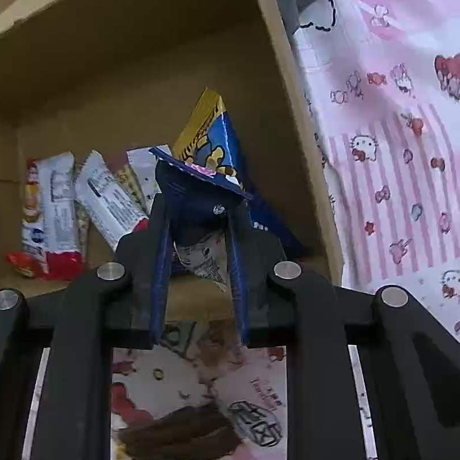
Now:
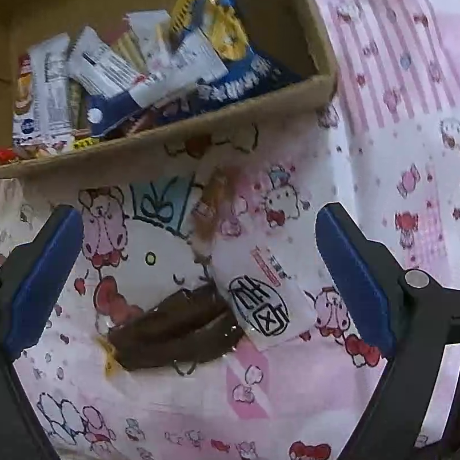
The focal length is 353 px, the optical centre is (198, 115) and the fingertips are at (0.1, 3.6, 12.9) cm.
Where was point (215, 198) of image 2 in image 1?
[220, 331]
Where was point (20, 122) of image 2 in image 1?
[29, 230]
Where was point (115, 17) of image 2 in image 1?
[120, 139]
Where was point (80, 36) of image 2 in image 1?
[86, 161]
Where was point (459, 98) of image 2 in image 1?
out of view
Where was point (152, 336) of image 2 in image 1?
[158, 439]
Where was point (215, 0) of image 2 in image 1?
[216, 159]
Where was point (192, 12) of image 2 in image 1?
[195, 160]
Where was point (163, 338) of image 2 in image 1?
[168, 441]
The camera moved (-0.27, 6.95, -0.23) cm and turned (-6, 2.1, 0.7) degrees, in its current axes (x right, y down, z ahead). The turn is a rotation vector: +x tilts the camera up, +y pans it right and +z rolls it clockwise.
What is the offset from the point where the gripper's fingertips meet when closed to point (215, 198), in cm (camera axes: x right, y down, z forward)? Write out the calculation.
In image 1: (220, 331)
Lens distortion: too large to triangulate
Estimated depth ≈ 22.3 cm
Right of the camera ≈ 1.1 cm
Down from the camera ≈ 5.4 cm
Offset = (right, down, depth) − fingertips = (1.1, 5.4, 22.3) − (0.1, 3.6, 12.9) = (1.0, 1.8, 9.4) cm
Would closing now pinch that exact spot? no
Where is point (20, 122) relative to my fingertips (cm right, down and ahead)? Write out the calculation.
In image 1: (29, 230)
Lens distortion: too large to triangulate
Estimated depth ≈ 28.6 cm
Right of the camera ≈ -15.9 cm
Down from the camera ≈ 0.7 cm
Offset = (right, down, depth) − fingertips = (-15.9, 0.7, 28.6) − (0.1, 3.6, 12.9) = (-16.0, -2.9, 15.7) cm
Would closing now pinch that exact spot? no
